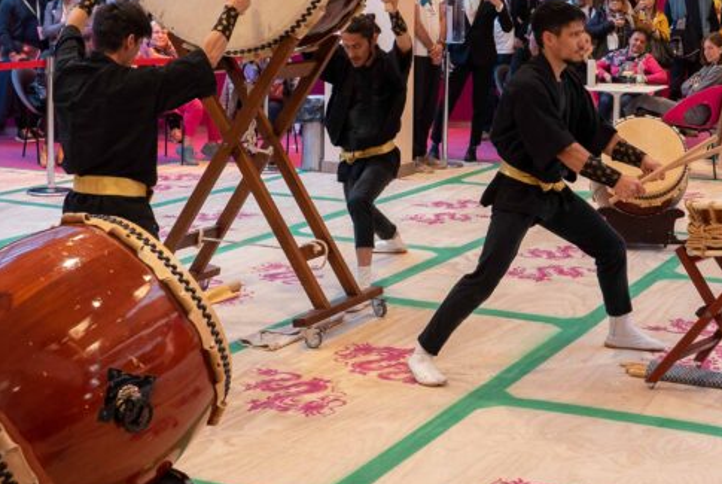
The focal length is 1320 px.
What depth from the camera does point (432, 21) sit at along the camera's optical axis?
9.94m

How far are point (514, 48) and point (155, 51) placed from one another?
3.12 meters

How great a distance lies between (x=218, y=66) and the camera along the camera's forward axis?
15.9 ft

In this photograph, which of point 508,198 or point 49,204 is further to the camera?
point 49,204

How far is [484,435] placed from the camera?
4.39 m

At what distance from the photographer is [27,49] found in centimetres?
1153

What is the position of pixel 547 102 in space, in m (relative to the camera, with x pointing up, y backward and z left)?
(0.50, -4.65, -0.66)

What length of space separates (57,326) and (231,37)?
81.6 inches

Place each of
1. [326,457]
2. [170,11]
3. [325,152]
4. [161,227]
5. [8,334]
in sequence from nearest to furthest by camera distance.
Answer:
[8,334] → [326,457] → [170,11] → [161,227] → [325,152]

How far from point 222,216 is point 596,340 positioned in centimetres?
163

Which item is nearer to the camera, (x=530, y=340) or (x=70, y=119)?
(x=70, y=119)

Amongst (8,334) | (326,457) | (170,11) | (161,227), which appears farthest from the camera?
(161,227)

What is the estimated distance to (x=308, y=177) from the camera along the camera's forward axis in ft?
32.0

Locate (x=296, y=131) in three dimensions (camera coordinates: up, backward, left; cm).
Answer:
(91, -1103, 52)

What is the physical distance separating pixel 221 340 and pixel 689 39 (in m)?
8.94

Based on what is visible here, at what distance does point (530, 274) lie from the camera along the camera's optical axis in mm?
6710

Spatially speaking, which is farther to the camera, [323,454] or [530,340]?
[530,340]

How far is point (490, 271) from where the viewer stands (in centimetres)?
482

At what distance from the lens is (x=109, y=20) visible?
4.27 m

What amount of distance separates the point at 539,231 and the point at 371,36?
2.35 meters

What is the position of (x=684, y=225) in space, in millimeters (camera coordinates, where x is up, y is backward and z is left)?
(93, -7911, -1961)

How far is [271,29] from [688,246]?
170 centimetres

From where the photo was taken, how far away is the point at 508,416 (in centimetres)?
458
